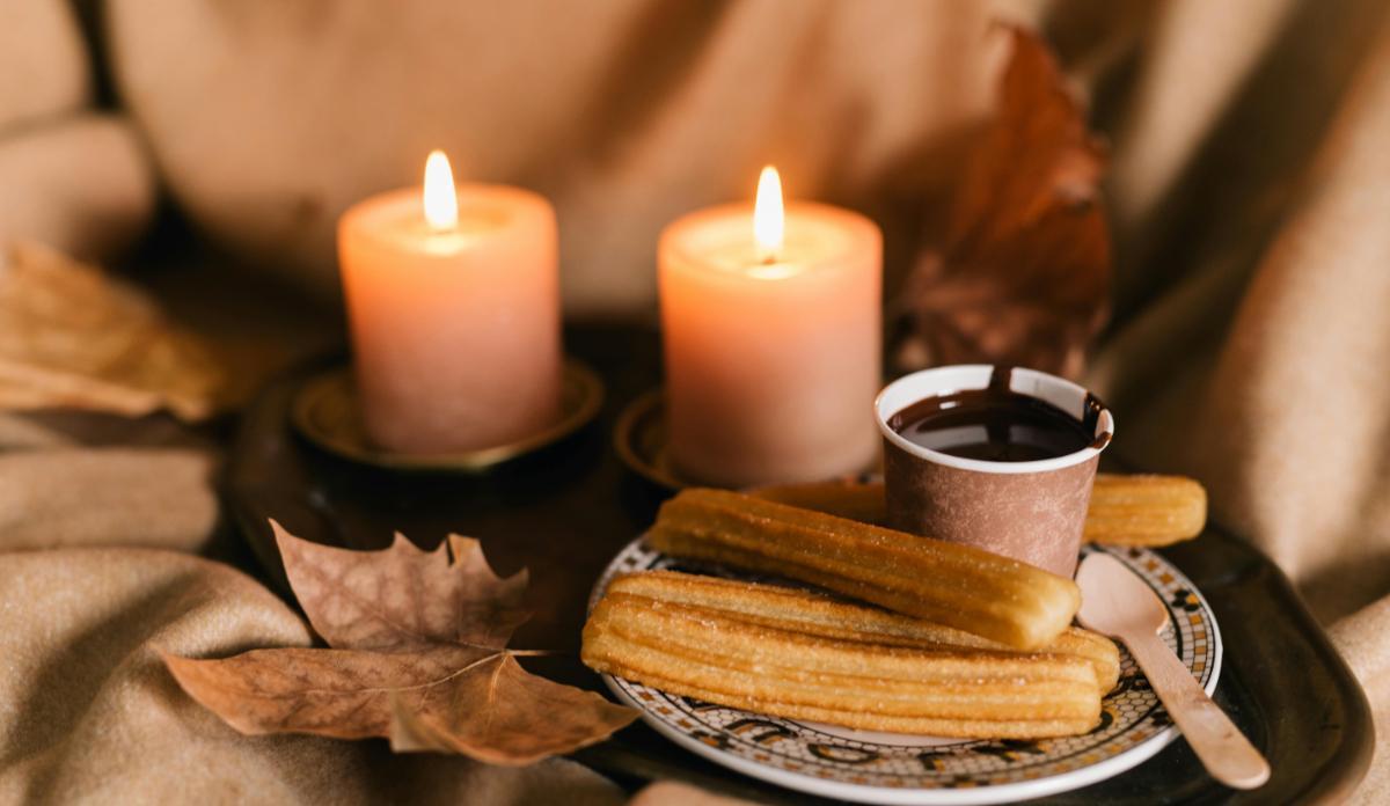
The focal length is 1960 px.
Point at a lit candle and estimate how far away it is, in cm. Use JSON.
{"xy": [770, 341], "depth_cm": 58.2}
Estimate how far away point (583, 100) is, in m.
0.710
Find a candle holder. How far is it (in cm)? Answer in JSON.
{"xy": [350, 439], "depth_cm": 65.1}
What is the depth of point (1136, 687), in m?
0.480
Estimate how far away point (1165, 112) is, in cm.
65.8
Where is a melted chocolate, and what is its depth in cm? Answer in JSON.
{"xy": [996, 423], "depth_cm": 51.1}
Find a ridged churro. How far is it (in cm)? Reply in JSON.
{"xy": [841, 675], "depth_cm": 47.4}
